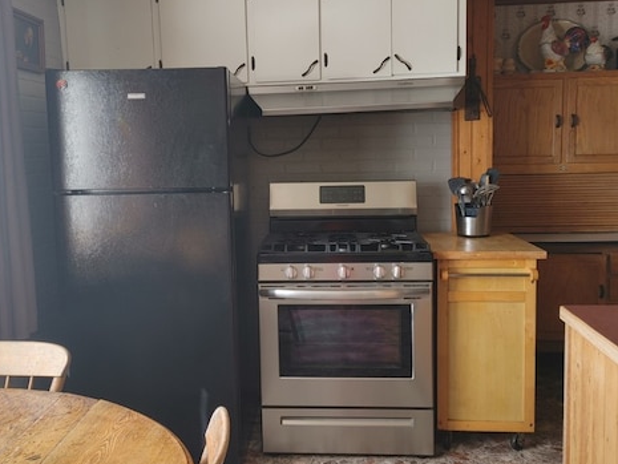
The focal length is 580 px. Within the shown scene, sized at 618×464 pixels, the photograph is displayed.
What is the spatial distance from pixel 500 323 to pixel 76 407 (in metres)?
1.87

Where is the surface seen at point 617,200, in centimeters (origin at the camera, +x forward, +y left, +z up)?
(362, -186, 20)

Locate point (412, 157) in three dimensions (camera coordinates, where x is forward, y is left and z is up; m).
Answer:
(3.19, -0.56, 0.41)

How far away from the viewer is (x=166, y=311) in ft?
7.80

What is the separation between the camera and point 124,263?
2.35 meters

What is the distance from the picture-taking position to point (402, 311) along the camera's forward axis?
8.44ft

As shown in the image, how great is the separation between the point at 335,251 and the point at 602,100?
6.72ft

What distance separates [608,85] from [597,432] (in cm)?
250

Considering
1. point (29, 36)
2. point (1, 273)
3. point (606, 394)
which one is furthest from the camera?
point (29, 36)

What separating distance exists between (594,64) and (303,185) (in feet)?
6.38

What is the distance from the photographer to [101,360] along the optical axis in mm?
2421

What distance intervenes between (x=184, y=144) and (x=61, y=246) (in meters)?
0.66

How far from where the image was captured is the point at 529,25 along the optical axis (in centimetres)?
365

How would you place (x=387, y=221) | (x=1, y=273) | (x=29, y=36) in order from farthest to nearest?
(x=387, y=221), (x=29, y=36), (x=1, y=273)

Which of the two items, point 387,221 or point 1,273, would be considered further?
point 387,221

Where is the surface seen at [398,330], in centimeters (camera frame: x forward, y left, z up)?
(258, -38, -43)

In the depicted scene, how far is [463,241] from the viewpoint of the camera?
2.85 m

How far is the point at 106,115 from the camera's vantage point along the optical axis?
2260 mm

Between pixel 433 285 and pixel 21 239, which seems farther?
pixel 433 285

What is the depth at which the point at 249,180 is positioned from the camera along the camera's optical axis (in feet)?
10.5

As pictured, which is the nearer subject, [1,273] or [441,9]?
[1,273]

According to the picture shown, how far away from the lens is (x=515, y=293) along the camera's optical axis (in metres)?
2.62

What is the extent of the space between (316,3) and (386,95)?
55 centimetres
